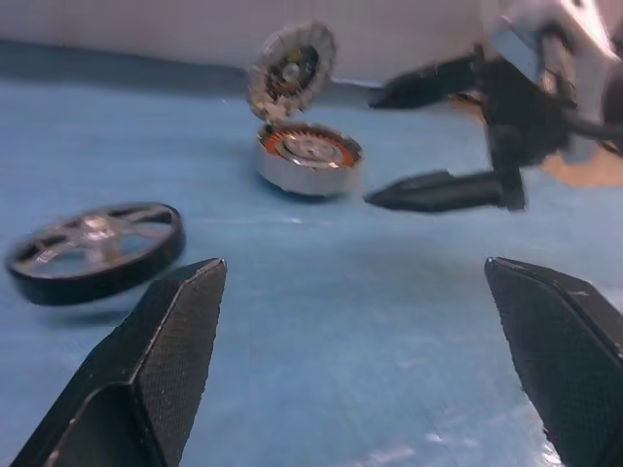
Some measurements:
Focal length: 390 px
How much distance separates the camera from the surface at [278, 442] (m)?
0.168 m

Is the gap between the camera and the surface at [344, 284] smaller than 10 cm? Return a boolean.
false

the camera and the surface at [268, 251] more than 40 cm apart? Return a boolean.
false

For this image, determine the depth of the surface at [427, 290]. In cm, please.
25.8 cm

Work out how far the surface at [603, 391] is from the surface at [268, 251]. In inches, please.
8.4 in

